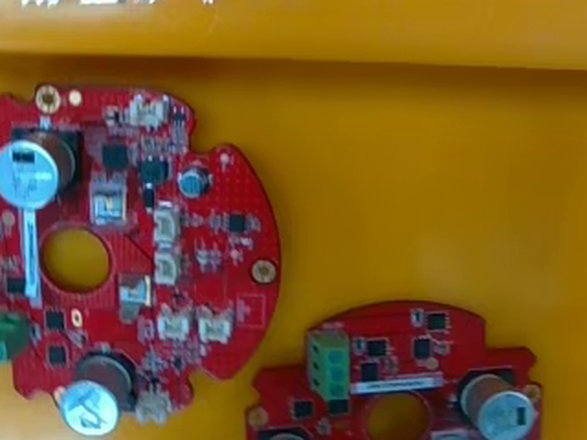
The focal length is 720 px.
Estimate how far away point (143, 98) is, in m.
0.174
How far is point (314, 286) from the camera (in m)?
0.206
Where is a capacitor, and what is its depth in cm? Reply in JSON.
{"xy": [33, 171], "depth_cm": 16.8}
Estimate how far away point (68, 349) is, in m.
0.200
